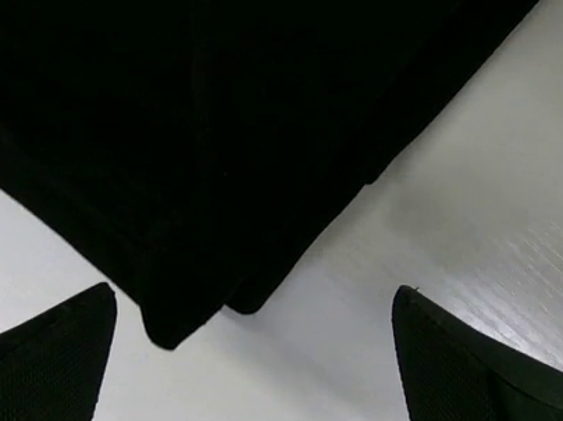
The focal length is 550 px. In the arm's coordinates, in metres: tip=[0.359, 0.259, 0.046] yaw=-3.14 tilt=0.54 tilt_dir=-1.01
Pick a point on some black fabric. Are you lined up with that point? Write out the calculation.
Black fabric: at (182, 77)
Where the gripper would land: (278, 257)
Offset right in the picture ≈ -0.028 m
Offset up in the picture ≈ 0.054 m
Picture right, in the arm's axes = (cos(yaw), sin(yaw)) = (cos(-3.14), sin(-3.14)) = (-1.000, -0.002)
Picture up, in the arm's axes = (-sin(yaw), cos(yaw)) = (0.002, -1.000)
Move = offset right * picture right + offset up * picture up = -0.028 * (-1.000, -0.002) + 0.054 * (0.002, -1.000) = (0.028, -0.054) m
New position = tip + move = (0.359, 0.259) + (0.028, -0.054) = (0.387, 0.205) m
Distance to move = sqrt(0.028^2 + (-0.054)^2) = 0.061 m
Lined up (within 0.02 m)? 0.061 >= 0.02, so no
